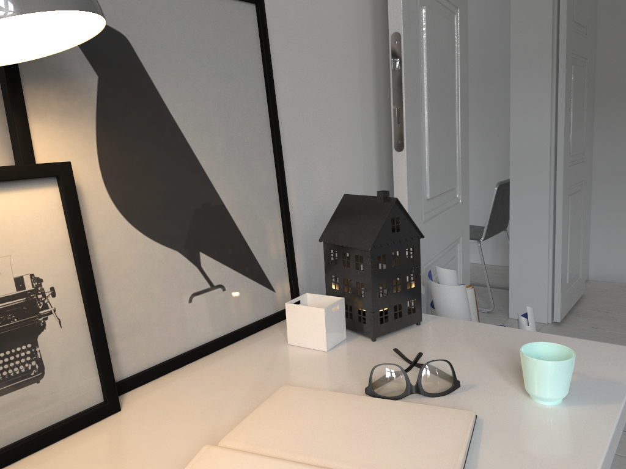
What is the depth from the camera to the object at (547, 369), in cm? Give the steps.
Edges: (547, 342), (547, 405)
Actual size parallel to the image plane ~ 8.0 cm
Size in the image = 405 - 342 = 63 px
Focal length ~ 540 px
Depth = focal length * actual size / size in the image = 540 * 8.0 / 63 = 68.6 cm
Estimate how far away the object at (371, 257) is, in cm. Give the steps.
Edges: (372, 196), (372, 340)
Actual size parallel to the image plane ~ 26.0 cm
Size in the image = 340 - 196 = 144 px
Depth = focal length * actual size / size in the image = 540 * 26.0 / 144 = 97.5 cm
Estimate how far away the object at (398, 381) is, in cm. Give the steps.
Edges: (365, 388), (459, 382)
Actual size parallel to the image plane ~ 13.0 cm
Size in the image = sqrt((459 - 365)**2 + (388 - 382)**2) = 94 px
Depth = focal length * actual size / size in the image = 540 * 13.0 / 94 = 74.7 cm
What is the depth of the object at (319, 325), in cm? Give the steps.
Edges: (286, 322), (345, 322)
Actual size parallel to the image plane ~ 10.1 cm
Size in the image = 345 - 286 = 59 px
Depth = focal length * actual size / size in the image = 540 * 10.1 / 59 = 92.4 cm
